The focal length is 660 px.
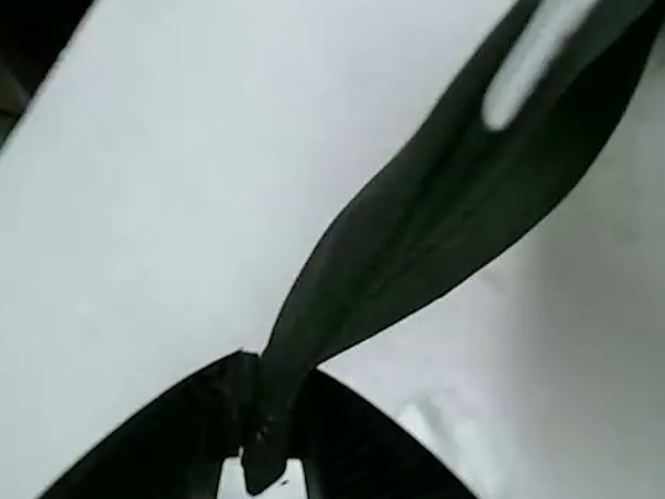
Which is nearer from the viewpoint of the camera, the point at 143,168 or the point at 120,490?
the point at 120,490

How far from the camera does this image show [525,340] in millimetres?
314

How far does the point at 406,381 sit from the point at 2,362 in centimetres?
32.7

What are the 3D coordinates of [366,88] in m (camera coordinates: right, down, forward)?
(0.018, -0.088, 0.365)

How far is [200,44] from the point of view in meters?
0.423

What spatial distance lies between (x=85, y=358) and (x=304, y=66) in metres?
0.247

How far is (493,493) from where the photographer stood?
315 mm

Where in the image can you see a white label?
[543,37]

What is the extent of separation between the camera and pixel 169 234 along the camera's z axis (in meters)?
0.422

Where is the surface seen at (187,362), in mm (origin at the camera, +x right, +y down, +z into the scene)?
(-91, 71, 406)

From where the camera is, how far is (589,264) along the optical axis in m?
0.305

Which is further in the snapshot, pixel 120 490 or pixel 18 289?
pixel 18 289

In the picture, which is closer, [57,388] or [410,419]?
[410,419]

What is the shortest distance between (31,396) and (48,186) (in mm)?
155

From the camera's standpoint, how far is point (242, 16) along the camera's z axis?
409 millimetres

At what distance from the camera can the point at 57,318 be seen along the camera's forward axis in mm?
465

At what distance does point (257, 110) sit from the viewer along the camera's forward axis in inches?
15.66

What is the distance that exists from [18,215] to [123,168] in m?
0.113
